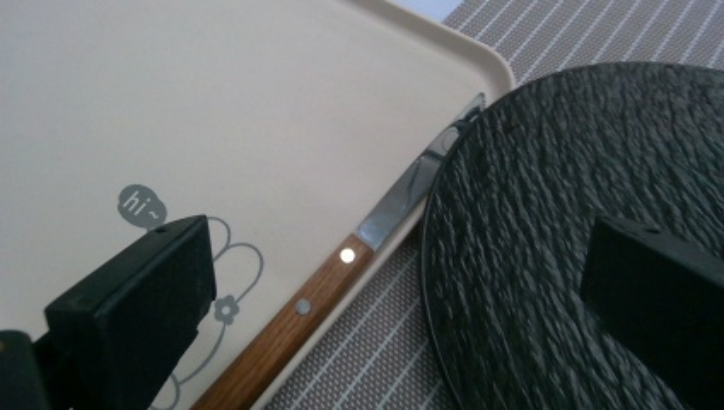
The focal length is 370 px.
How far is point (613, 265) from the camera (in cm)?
8.0
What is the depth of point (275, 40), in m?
0.23
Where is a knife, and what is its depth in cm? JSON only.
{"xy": [238, 388], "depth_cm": 13.4}
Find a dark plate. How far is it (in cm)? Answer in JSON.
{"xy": [596, 142], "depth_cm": 16.8}
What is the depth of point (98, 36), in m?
0.24
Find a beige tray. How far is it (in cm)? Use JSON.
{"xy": [260, 106], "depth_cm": 20.9}
